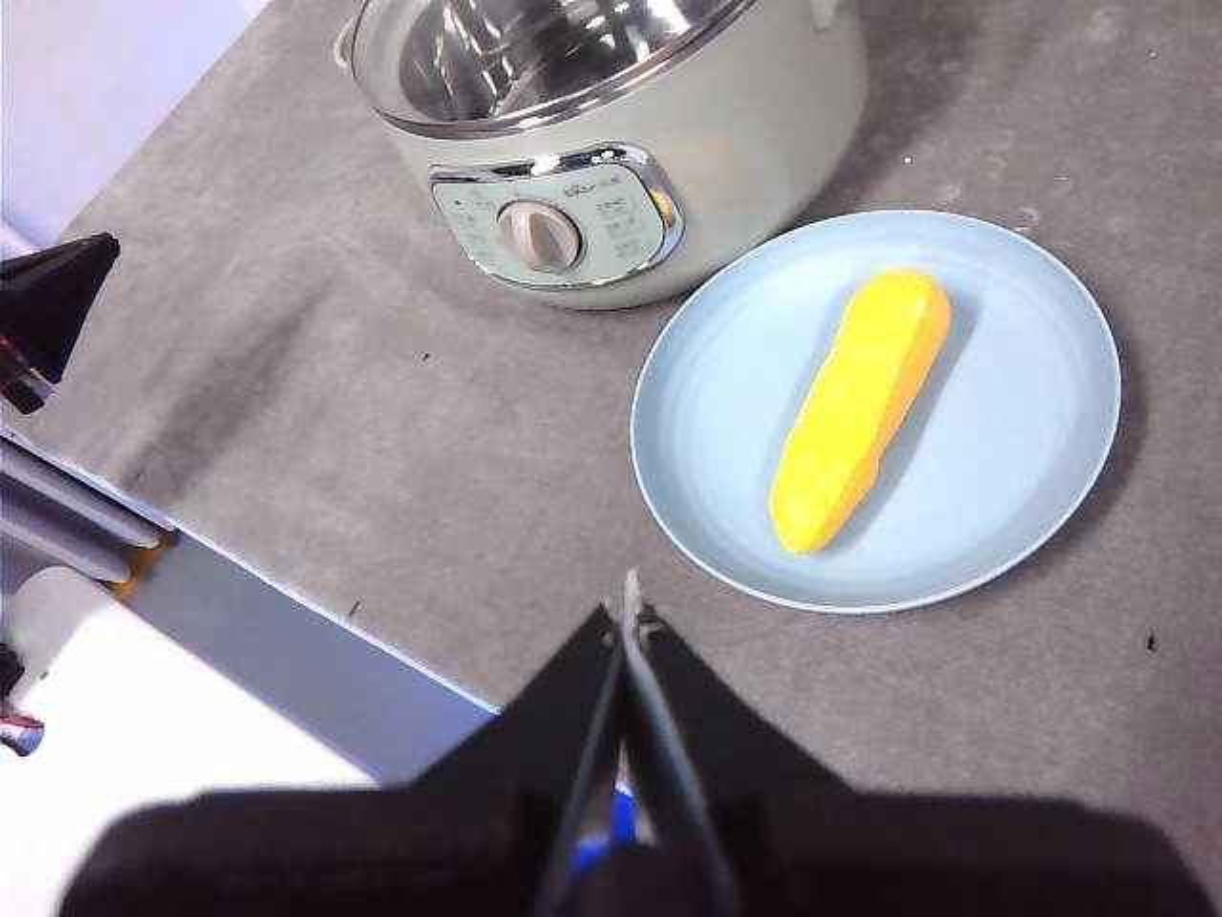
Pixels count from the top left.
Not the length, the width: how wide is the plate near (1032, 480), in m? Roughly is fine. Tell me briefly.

0.20m or so.

